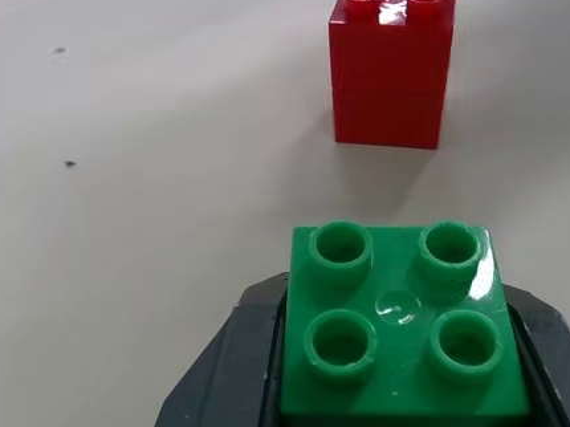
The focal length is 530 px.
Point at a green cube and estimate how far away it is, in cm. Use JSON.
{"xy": [402, 371], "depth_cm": 7.0}
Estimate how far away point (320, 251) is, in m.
0.082
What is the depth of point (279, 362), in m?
0.072
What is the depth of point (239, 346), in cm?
7.1
